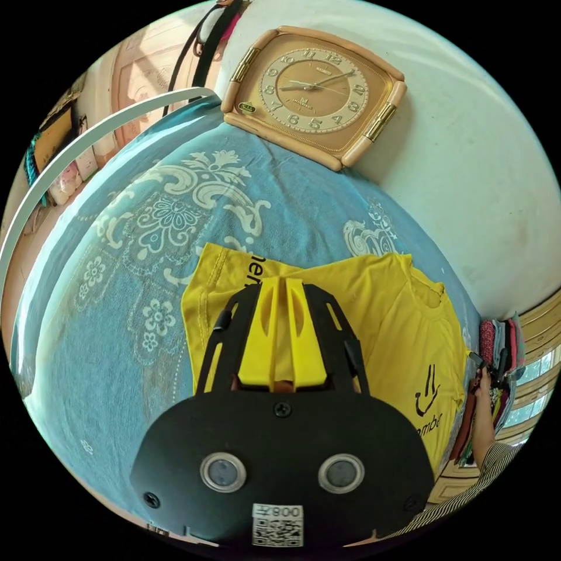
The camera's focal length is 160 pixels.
Pixel (208, 206) is at a depth of 0.263 m.
The range from the camera to pixel (367, 281) is 0.323 m.
Looking through the camera, pixel (300, 207) is about 0.337 m away.
Seen from the camera, pixel (366, 154) lies at a depth of 0.476 m.
From the look of it, pixel (233, 156) is 0.328 m from the camera.
The distance from the camera to pixel (413, 327) is 0.348 m.
